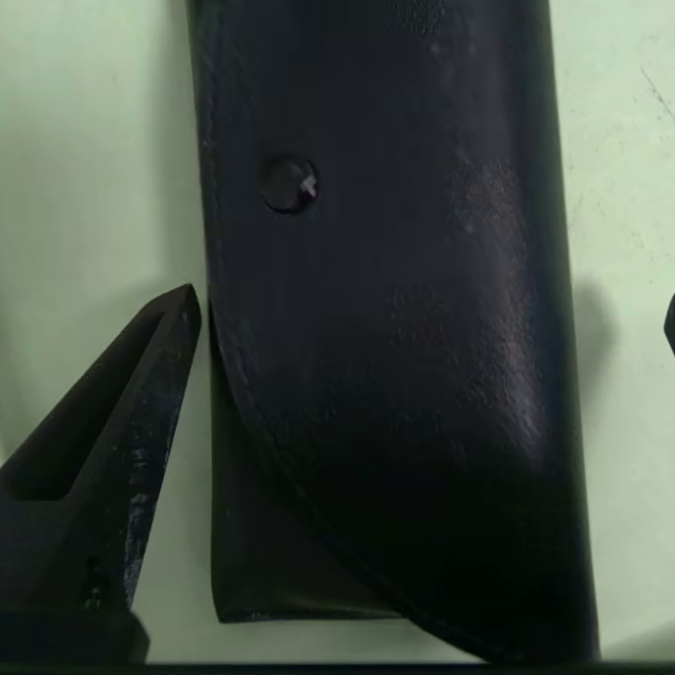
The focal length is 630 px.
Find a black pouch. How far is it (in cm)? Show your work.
Location: (402, 502)
Edge pixels: (212, 322), (571, 310)
Size in the image = √((571 − 212)² + (322 − 310)²) = 359 px
Physical size ≈ 5.9 cm
Distance = focal length × physical size / size in the image = 630 × 5.9 / 359 = 10.4 cm
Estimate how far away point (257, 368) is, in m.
0.102
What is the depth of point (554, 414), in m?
0.101
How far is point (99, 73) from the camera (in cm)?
13.2
